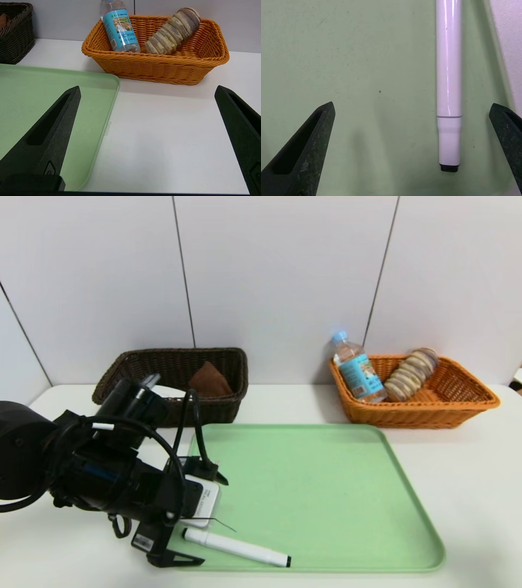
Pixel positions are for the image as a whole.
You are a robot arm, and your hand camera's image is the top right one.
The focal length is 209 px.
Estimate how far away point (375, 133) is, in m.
0.167
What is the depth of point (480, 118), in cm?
13.6
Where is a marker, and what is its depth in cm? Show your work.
Pixel: (448, 97)
Endpoints: (437, 86), (461, 85)
Span in pixels = sqrt((461 - 437)**2 + (86 - 85)**2) = 24 px
Actual span ~ 1.5 cm
Depth = focal length * actual span / span in pixels = 209 * 1.5 / 24 = 13.1 cm
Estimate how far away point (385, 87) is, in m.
0.159
